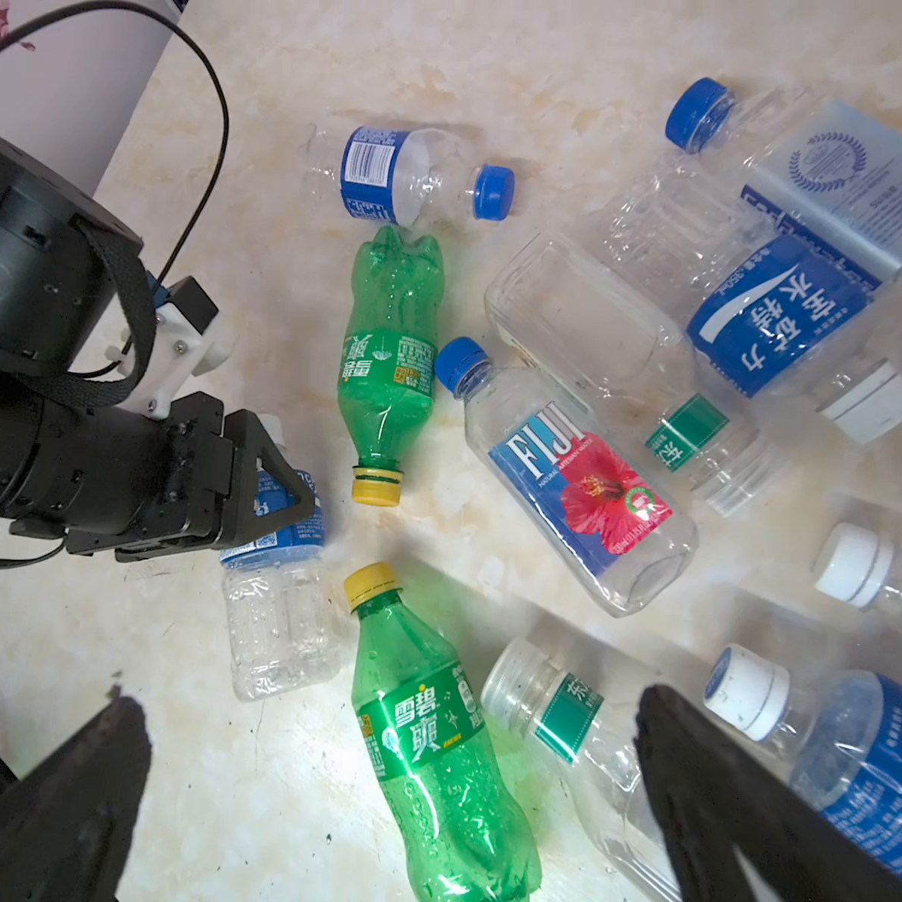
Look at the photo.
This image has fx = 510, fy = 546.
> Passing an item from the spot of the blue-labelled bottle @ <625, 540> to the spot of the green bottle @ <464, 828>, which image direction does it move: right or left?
left
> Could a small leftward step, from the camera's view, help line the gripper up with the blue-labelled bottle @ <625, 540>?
no
